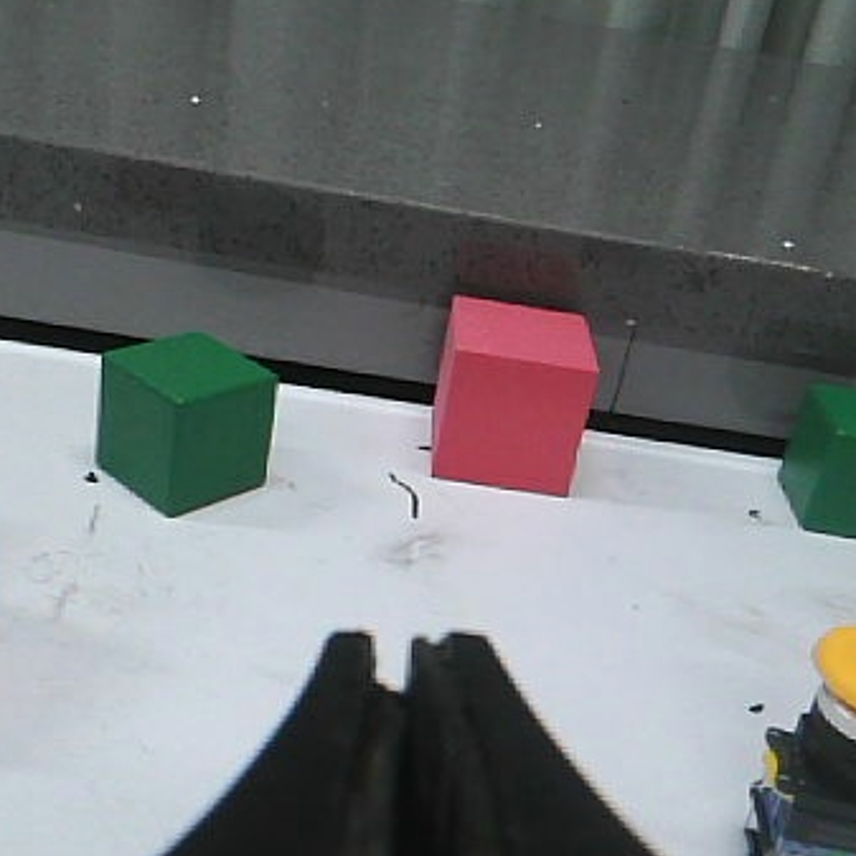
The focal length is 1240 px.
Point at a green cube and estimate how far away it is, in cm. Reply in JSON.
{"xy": [184, 405], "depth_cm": 44.3}
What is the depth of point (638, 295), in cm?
55.7
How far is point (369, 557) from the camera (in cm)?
46.2
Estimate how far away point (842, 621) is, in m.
0.477
